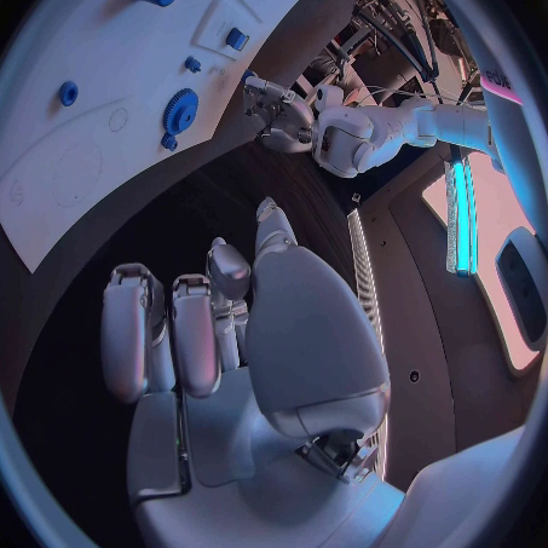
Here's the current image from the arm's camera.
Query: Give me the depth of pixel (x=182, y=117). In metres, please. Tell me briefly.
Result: Close to 0.16 metres.
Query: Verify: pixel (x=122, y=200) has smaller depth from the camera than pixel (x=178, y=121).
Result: No.
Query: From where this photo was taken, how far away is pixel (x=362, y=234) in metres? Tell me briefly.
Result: 2.43 metres from the camera.
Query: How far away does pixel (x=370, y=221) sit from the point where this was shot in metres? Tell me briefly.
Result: That's 2.38 metres.
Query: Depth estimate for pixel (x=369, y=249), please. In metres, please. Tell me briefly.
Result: I'd estimate 2.16 metres.
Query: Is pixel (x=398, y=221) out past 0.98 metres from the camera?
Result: Yes.
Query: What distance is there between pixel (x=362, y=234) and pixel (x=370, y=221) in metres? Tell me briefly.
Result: Straight line: 0.23 metres.
